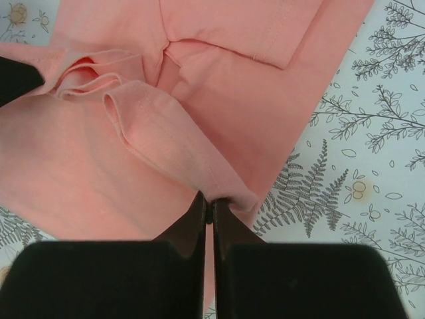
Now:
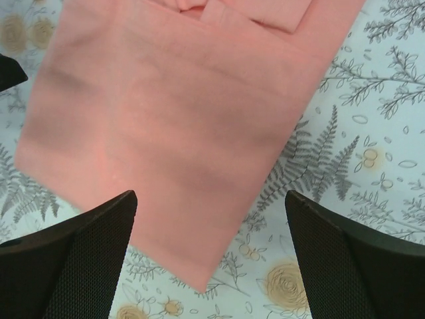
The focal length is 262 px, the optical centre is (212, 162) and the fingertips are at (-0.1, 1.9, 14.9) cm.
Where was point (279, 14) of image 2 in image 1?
[271, 50]
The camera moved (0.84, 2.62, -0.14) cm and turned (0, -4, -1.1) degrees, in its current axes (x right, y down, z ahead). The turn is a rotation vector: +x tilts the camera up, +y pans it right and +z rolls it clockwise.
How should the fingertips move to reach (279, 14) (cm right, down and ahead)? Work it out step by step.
In image 1: (271, 50)
Lens distortion: small
Corrected for the turn = (271, 50) rotated by (0, 4, 1.1) degrees = (293, 49)
Disparity in y = 49 - 14 = 35 px
Pixels from centre = 49 - 162 = -113 px
Depth = (focal length * move down - pixels from centre * move ahead) / disparity = (262 * 2.62 - (-113) * (-0.14)) / 35 = (686.44 - 15.82) / 35 = 670.62 / 35 = 19.2 cm
Right of the camera ≈ 5.0 cm
Down from the camera ≈ -11.0 cm
From the fingertips = (right, down, depth) - fingertips = (5.0, -11.0, 19.2) - (-0.1, 1.9, 14.9) = (5.1, -12.9, 4.3) cm
Between the fingers? no
